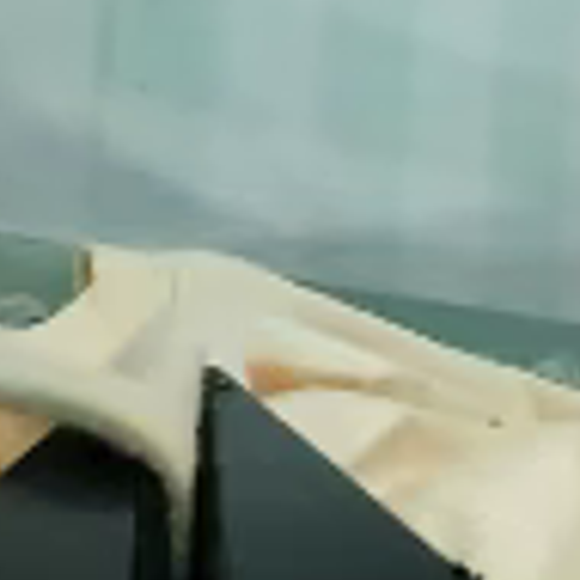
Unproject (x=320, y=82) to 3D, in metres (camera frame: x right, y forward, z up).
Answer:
(0.009, 0.436, 0.062)

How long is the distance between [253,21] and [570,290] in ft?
0.544

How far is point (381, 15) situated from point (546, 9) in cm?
8.1

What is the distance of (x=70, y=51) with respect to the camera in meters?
0.377

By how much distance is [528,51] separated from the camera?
50.1 centimetres

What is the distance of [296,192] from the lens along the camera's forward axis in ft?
1.413

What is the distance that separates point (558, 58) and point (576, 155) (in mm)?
35

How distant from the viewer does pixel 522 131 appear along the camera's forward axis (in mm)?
500

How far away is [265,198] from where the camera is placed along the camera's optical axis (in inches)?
16.63

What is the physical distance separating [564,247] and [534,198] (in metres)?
0.024

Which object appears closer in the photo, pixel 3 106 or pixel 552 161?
pixel 3 106

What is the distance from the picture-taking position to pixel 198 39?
0.405 m

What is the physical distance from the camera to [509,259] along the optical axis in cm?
49.6

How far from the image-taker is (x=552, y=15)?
510mm

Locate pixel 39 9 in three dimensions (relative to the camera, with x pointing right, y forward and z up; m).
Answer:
(-0.064, 0.370, 0.072)

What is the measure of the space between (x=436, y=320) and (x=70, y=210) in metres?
0.144

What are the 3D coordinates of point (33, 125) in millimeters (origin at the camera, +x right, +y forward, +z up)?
(-65, 369, 42)

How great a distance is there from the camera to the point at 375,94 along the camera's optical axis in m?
0.452

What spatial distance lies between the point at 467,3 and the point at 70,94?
0.160 meters
